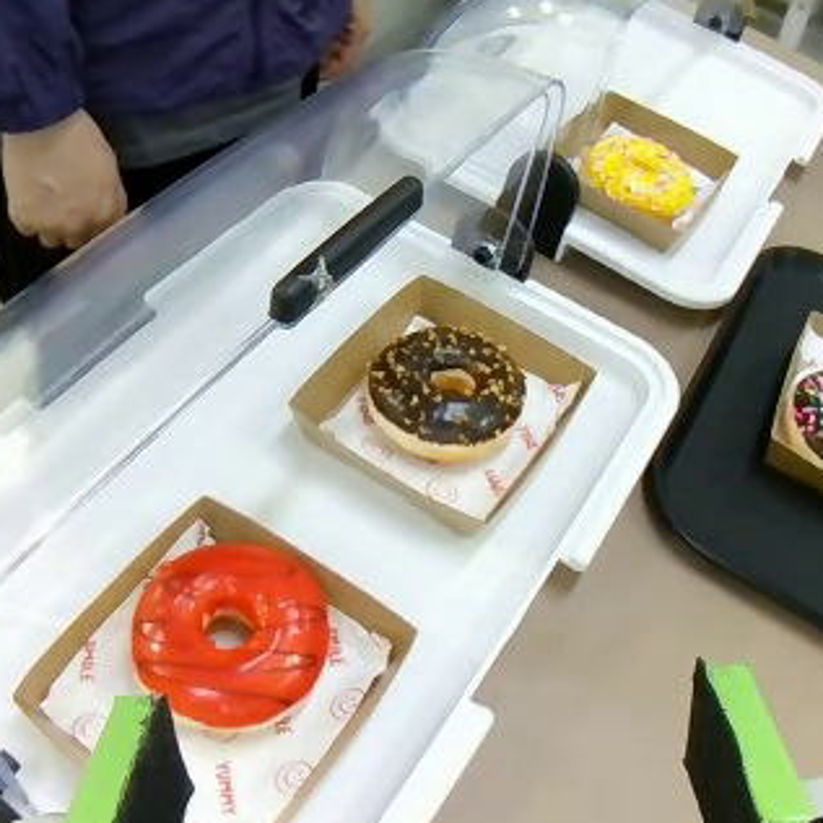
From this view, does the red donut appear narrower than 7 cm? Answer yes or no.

no

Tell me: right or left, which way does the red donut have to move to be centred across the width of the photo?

right

